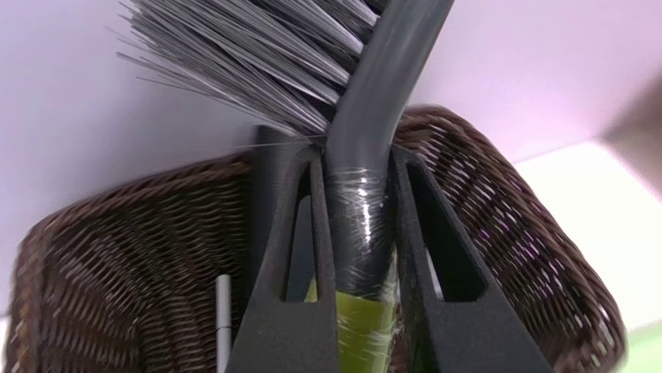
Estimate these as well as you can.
What's the distance to pixel (x=473, y=213) from the camera position, in mm? Tell me briefly.
It's about 312 mm away.
What distance is the basket at (x=97, y=288) from the camera at, in mm? Tell me briefly.
It's roughly 299 mm from the lens.
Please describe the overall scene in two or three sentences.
A dark gripper holds a brush with a black handle and long, stiff grey bristles. Beneath it is a dark brown woven basket containing a thin, pale stick-like object, with a plain, pale surface in the background.
Say the depth of the brush at (x=361, y=95). (Unit: mm) Tell me briefly.
I'd say 110 mm.
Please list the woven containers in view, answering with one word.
Basket
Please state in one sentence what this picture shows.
The picture shows a gripper holding a grey-bristled brush above a dark brown woven basket.
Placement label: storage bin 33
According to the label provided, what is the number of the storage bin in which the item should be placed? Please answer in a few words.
Storage bin 33
The brush at (x=361, y=95) is how far from the basket at (x=97, y=288), in mm? Tell me briefly.
That's roughly 265 mm.
